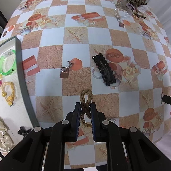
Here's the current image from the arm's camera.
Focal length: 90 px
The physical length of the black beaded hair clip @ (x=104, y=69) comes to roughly 8 cm.
